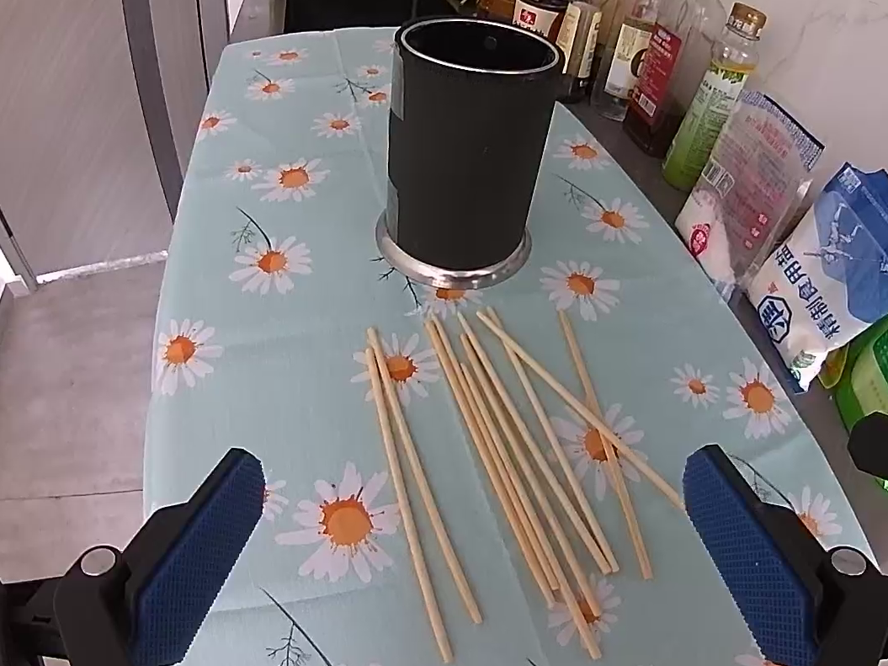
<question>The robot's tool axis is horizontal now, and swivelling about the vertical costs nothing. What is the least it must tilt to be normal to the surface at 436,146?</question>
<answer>1 degree.</answer>
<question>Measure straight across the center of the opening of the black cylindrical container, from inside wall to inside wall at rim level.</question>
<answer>10 centimetres.</answer>
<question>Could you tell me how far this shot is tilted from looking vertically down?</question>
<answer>38 degrees.</answer>
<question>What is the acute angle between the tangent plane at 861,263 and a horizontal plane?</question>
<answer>68 degrees.</answer>
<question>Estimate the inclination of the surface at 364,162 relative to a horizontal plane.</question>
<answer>0 degrees.</answer>
